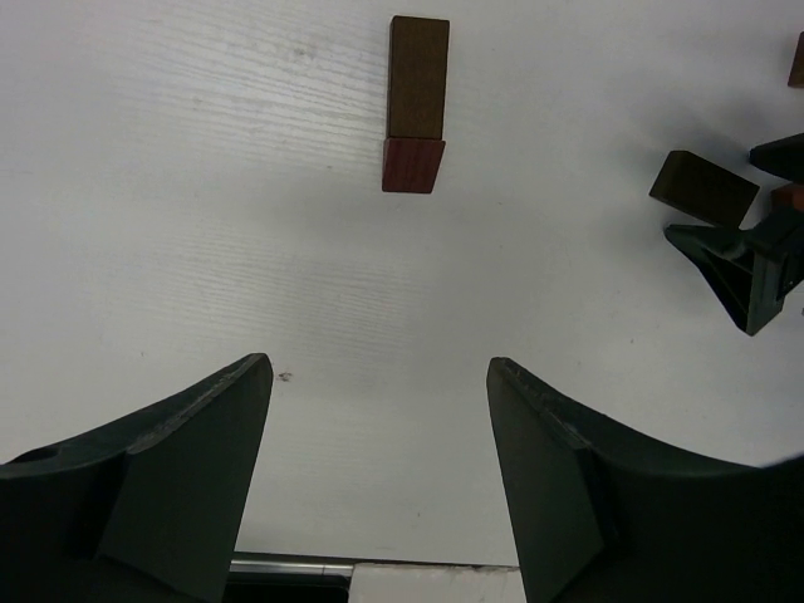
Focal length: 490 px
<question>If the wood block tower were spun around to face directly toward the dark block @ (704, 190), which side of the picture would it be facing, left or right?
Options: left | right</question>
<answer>right</answer>
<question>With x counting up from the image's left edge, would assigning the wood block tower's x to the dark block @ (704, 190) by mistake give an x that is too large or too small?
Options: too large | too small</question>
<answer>too small</answer>
